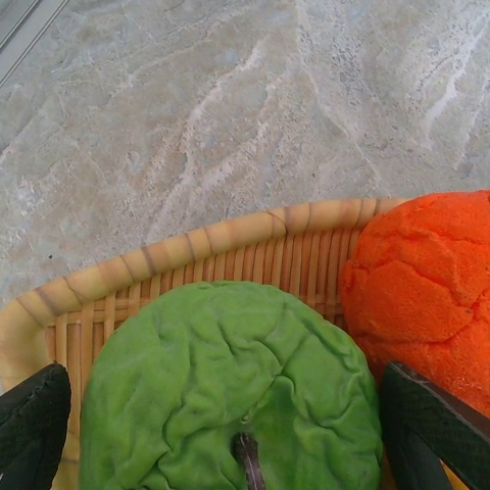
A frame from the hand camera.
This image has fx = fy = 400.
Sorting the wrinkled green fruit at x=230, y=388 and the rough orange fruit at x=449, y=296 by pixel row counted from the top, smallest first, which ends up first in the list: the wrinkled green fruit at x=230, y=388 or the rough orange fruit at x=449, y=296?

the rough orange fruit

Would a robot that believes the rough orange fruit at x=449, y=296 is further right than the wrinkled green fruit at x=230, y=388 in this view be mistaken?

no

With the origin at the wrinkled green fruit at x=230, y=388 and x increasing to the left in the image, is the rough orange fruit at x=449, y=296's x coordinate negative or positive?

negative

